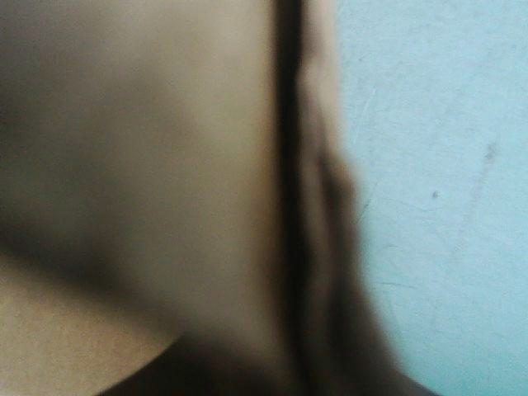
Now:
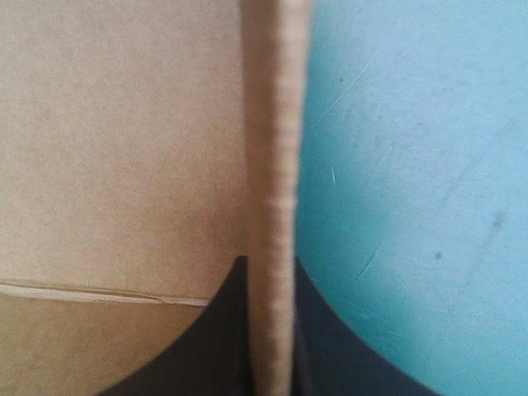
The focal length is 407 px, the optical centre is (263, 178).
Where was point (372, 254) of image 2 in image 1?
[366, 202]
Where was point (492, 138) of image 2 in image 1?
[473, 69]
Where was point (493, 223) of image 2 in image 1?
[485, 156]
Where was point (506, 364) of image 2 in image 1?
[518, 303]
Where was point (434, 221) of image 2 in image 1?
[426, 160]
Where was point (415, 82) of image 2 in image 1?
[392, 22]
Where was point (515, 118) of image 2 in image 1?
[493, 48]
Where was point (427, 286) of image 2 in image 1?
[427, 229]
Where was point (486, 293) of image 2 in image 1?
[487, 229]
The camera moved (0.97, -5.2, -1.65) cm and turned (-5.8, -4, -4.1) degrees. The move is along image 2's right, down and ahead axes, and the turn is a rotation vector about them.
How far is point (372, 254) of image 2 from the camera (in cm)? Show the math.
Same point in image 1: (366, 202)
Lens distortion: small
Without the rotation = (366, 202) rotated by (5.8, 4, 4.1) degrees = (396, 169)
Shift in y = 169 - 254 = -85 px
Pixels from centre = 169 - 178 = -9 px
Depth = (focal length · move down - pixels from centre · move ahead) / shift = (407 · (-5.2) - (-9) · (-1.65)) / (-85) = (-2116.4 - 14.85) / (-85) = -2131.25 / (-85) = 25.1 cm
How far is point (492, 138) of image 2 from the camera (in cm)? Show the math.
Same point in image 1: (473, 69)
Lens distortion: small
Without the rotation = (473, 69) rotated by (5.8, 4, 4.1) degrees = (527, 36)
Shift in y = 36 - 138 = -102 px
Pixels from centre = 36 - 178 = -142 px
Depth = (focal length · move down - pixels from centre · move ahead) / shift = (407 · (-5.2) - (-142) · (-1.65)) / (-102) = (-2116.4 - 234.3) / (-102) = -2350.7 / (-102) = 23.0 cm
